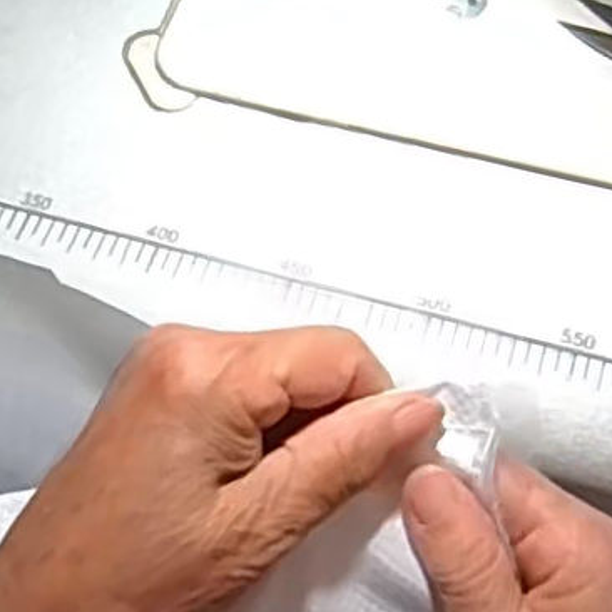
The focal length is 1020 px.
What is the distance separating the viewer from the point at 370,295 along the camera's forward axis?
0.355 meters

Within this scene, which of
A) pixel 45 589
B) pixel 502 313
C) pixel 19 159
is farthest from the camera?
pixel 19 159

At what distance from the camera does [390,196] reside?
370 mm

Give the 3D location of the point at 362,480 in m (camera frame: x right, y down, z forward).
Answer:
(0.014, 0.044, 0.262)

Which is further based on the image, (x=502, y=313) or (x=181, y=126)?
(x=181, y=126)

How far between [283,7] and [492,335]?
0.162 m

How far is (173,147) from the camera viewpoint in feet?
1.262

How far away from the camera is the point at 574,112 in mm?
380

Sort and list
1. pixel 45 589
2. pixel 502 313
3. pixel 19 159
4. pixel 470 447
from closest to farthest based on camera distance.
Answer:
pixel 45 589 → pixel 470 447 → pixel 502 313 → pixel 19 159

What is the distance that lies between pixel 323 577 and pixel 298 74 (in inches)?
7.99

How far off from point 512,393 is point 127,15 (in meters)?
0.216

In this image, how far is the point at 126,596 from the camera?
23.9cm

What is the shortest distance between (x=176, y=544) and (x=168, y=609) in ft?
0.051

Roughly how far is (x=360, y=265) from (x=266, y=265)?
1.31 inches

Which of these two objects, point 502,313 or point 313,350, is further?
point 502,313

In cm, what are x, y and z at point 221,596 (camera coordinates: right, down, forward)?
(-1.9, 6.8, 24.7)

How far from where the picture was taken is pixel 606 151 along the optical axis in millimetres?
372

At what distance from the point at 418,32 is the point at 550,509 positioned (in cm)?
21.0

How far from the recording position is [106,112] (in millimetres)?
393

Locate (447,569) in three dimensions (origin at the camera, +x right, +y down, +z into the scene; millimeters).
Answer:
(37, 68, 268)

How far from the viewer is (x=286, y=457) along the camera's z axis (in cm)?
25.9

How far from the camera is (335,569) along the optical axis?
0.276 m

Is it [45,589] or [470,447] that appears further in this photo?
[470,447]
